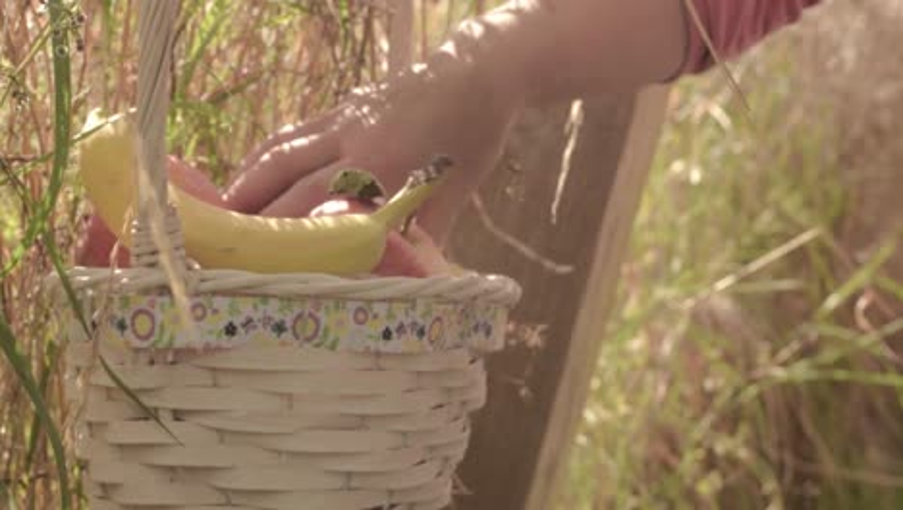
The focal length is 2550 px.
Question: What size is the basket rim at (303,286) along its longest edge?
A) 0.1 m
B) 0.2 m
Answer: B) 0.2 m

